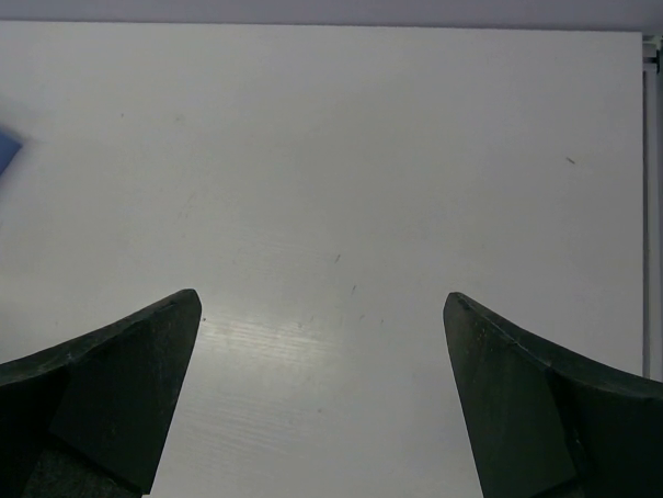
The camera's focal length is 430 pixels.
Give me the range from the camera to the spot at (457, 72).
48.5 centimeters
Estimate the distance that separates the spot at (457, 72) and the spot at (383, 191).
16.6 centimeters
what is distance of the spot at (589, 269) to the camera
40.3 centimeters
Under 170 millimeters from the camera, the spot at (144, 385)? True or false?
True
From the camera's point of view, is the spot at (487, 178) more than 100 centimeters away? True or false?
False
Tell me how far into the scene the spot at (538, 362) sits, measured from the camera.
8.4 centimeters
